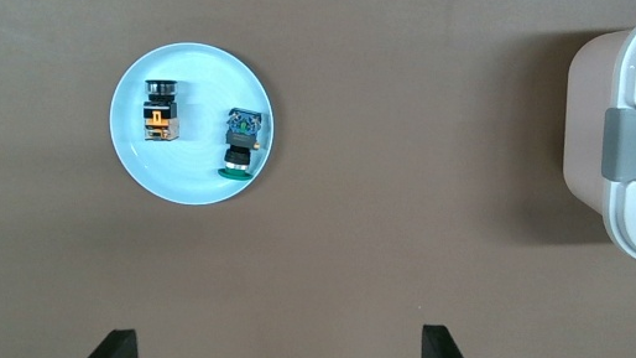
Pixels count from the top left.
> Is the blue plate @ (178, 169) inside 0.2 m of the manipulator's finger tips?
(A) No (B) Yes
(A) No
